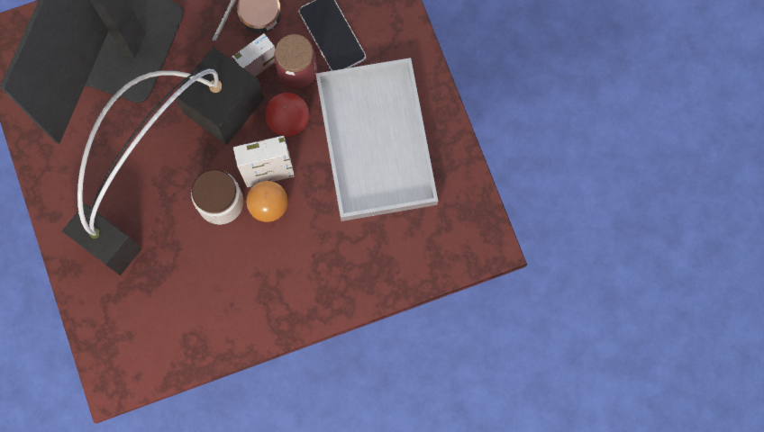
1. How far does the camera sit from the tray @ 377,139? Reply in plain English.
2.26 m from the camera.
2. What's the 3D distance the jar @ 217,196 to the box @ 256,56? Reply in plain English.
Roughly 0.29 m in a straight line.
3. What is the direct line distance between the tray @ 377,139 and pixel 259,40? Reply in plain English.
About 0.30 m.
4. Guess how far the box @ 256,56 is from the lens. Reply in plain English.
Estimated at 2.21 m.
